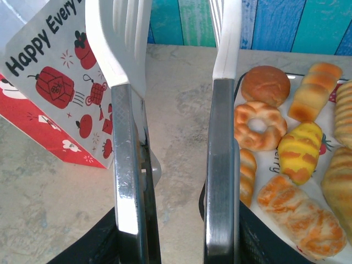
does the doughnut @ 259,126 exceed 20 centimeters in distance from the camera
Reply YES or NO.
YES

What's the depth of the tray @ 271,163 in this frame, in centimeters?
36.9

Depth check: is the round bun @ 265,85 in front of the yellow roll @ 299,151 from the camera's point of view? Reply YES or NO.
NO

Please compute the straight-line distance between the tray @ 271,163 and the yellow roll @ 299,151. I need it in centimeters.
5.2

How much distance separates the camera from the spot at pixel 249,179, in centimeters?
33.0

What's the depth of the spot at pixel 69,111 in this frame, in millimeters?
290

